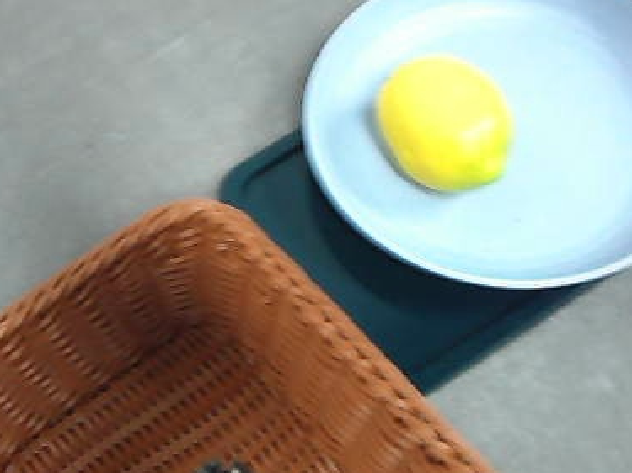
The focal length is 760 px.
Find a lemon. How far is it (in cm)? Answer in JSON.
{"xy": [445, 123], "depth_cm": 37.7}
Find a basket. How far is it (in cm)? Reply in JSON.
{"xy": [95, 418], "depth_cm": 38.0}
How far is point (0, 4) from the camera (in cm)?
53.0
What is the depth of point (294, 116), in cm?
45.6
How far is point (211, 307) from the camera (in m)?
0.386
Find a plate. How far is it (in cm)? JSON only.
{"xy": [615, 148], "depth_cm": 40.9}
